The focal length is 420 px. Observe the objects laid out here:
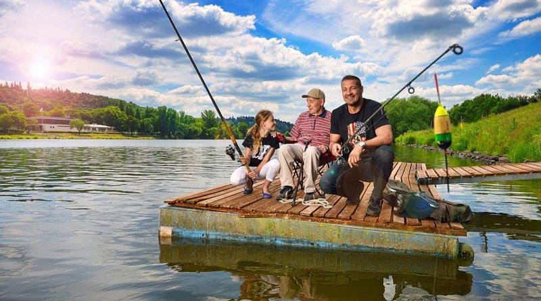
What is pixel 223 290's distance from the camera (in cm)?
403

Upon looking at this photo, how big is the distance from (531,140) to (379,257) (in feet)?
54.0

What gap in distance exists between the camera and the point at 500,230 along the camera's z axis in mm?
6586

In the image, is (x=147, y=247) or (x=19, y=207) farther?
(x=19, y=207)

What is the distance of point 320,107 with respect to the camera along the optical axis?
650 centimetres

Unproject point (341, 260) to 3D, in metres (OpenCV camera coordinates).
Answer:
(0.83, 1.29, 4.89)

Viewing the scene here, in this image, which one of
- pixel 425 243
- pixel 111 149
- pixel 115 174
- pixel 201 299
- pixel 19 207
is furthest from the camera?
pixel 111 149

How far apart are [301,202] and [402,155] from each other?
22.9 m

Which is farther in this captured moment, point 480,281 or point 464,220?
point 464,220

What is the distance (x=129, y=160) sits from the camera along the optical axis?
24.5m

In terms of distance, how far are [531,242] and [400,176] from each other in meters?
4.04

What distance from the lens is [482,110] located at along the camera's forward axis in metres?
53.1

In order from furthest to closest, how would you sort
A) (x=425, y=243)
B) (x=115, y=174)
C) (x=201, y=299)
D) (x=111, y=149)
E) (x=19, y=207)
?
1. (x=111, y=149)
2. (x=115, y=174)
3. (x=19, y=207)
4. (x=425, y=243)
5. (x=201, y=299)

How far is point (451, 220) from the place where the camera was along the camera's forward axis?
199 inches

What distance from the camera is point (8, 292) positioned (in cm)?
398

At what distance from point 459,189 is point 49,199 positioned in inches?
406

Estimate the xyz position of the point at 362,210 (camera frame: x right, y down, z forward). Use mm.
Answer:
(1238, 807, 5586)

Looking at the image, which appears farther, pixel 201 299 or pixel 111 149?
pixel 111 149

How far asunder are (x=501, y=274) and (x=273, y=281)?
2.41 meters

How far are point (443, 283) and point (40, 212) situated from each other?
7225 millimetres

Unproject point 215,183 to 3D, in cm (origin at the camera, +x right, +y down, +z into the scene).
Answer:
(-173, 104, 1310)

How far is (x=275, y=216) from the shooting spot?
5.40m

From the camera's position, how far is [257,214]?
5.46 meters
